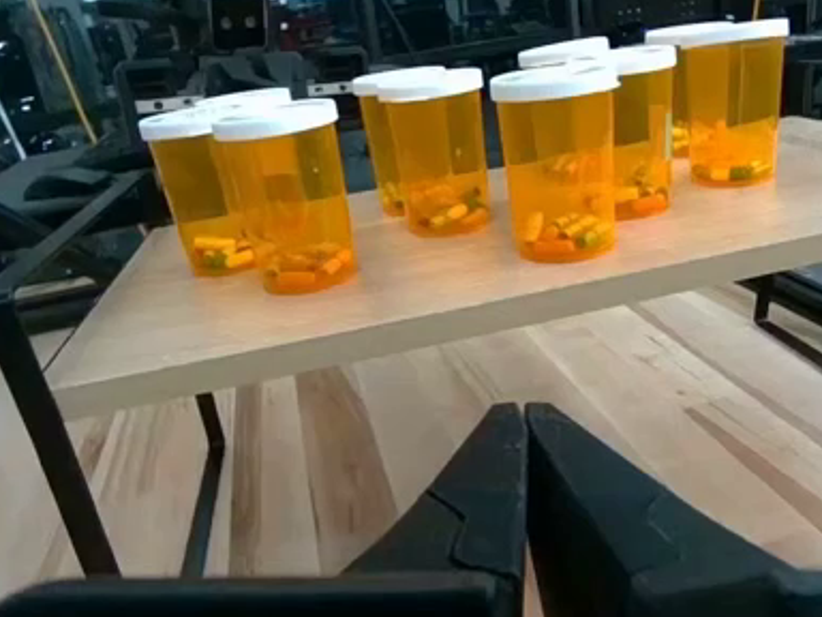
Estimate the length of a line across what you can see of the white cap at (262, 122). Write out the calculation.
Physical size ≈ 4.4 cm
Endpoints: (212, 131), (337, 110)
Size in pixels = √((337 - 212)² + (131 - 110)²) = 127 px
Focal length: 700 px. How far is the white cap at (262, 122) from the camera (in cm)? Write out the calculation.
Depth = focal length · physical size / size in pixels = 700 · 4.4 / 127 = 24.3 cm
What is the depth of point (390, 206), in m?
0.338
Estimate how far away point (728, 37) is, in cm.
29.7
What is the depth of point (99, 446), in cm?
45.7
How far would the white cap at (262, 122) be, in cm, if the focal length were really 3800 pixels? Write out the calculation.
Depth = focal length · physical size / size in pixels = 3800 · 4.4 / 127 = 131.7 cm
